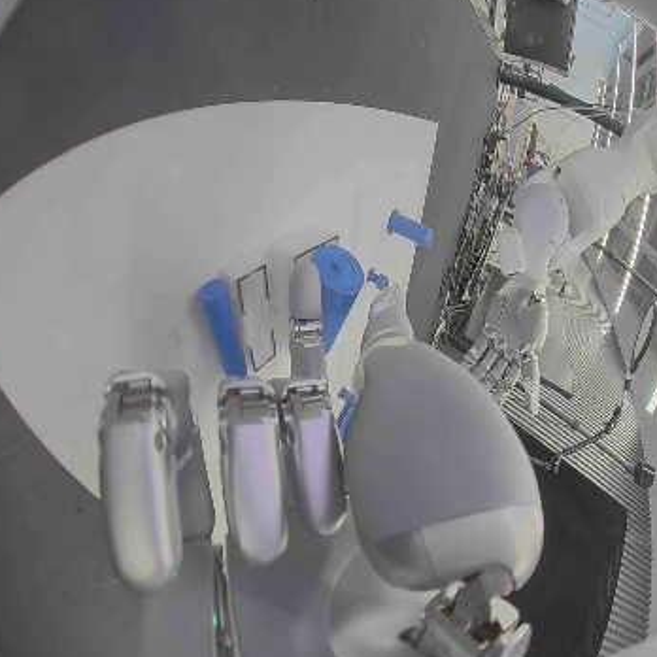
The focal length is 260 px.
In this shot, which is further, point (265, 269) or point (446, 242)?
point (446, 242)

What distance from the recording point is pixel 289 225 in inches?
6.28

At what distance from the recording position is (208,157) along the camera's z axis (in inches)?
4.16

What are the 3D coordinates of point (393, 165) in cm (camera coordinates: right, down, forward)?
(6.1, -12.9, 22.6)

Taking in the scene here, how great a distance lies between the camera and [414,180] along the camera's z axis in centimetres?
27.0

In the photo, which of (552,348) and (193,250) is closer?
(193,250)

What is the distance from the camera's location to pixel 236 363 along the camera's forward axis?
0.475ft

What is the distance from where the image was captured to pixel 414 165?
0.845 feet

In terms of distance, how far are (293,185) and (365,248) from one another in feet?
0.341

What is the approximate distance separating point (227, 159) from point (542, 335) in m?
0.397

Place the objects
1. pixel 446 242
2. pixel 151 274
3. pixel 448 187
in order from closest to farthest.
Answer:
1. pixel 151 274
2. pixel 448 187
3. pixel 446 242

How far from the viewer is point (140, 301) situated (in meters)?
0.103

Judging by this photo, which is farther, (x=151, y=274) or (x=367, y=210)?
(x=367, y=210)

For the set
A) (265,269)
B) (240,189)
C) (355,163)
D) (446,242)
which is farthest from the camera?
(446,242)

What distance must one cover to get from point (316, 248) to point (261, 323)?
5.3 centimetres

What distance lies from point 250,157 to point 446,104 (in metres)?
0.297

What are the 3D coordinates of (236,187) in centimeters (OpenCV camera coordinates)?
(-4.8, -5.9, 12.3)

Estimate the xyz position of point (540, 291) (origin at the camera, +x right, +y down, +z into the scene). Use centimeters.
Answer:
(31.1, -4.9, 29.3)

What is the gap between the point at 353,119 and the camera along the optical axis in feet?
0.546

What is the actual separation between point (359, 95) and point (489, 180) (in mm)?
608

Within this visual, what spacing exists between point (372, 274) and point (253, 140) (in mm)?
164

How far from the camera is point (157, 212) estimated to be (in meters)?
0.097

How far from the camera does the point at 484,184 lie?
561mm
